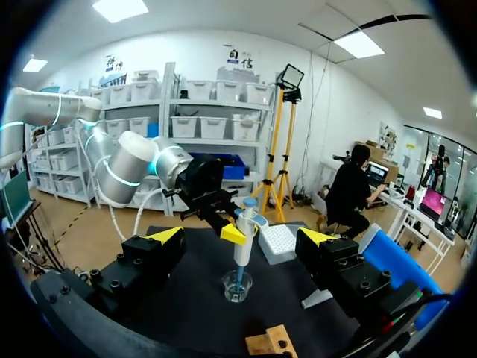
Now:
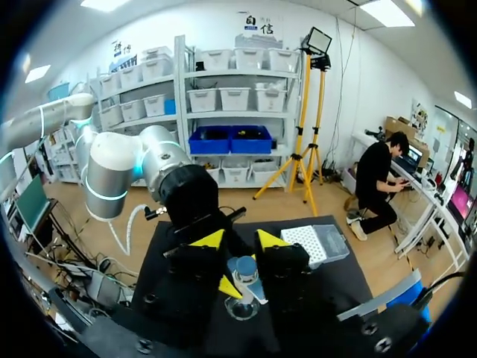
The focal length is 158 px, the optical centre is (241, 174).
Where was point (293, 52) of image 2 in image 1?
[268, 86]
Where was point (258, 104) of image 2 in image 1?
[234, 133]
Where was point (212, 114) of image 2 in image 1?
[191, 140]
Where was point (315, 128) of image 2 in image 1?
[285, 156]
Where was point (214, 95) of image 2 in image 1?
[194, 123]
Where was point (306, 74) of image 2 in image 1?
[279, 107]
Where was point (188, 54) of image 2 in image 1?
[174, 81]
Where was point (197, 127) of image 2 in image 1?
hidden
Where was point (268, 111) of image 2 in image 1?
[242, 140]
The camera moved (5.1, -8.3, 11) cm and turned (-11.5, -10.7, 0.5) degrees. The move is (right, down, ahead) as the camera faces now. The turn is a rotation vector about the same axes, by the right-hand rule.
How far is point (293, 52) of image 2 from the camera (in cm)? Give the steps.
Match in image 1: (268, 86)
Lens distortion: too large to triangulate
Estimated depth ≈ 108.5 cm
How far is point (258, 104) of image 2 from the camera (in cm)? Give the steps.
Match in image 1: (234, 133)
Lens distortion: too large to triangulate
Estimated depth ≈ 138.3 cm
